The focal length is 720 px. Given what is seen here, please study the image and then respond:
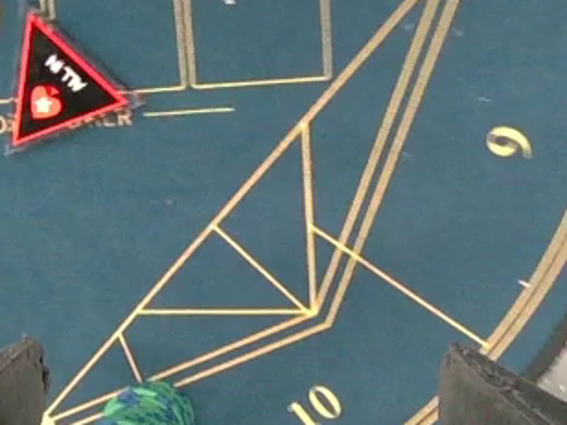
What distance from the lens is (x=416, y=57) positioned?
0.304 m

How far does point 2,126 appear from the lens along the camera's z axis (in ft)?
1.105

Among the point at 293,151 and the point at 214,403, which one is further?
the point at 214,403

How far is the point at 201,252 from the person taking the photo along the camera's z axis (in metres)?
0.331

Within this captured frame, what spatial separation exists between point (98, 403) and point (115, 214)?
97mm

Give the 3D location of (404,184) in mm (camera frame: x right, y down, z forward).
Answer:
(51, -11, 312)

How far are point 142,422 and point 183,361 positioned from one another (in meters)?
0.049

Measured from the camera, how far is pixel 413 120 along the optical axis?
0.308m

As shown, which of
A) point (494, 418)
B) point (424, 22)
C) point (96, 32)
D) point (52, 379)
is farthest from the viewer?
point (52, 379)

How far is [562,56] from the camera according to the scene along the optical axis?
0.969ft

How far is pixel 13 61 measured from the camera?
13.04 inches

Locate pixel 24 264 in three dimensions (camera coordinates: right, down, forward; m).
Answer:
(-0.127, 0.025, 0.346)

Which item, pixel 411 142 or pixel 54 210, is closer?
pixel 411 142

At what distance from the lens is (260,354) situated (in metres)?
0.334

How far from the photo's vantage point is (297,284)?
327mm

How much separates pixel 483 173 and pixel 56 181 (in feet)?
0.631

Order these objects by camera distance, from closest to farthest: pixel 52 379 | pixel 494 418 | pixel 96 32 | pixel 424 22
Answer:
pixel 494 418
pixel 424 22
pixel 96 32
pixel 52 379

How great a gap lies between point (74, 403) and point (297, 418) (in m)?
0.113

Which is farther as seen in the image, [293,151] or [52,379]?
[52,379]

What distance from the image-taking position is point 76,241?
0.340 meters

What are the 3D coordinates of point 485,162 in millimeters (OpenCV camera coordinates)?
(83, -20, 306)

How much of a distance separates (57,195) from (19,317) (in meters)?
0.066

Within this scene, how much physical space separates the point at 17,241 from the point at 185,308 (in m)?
0.089
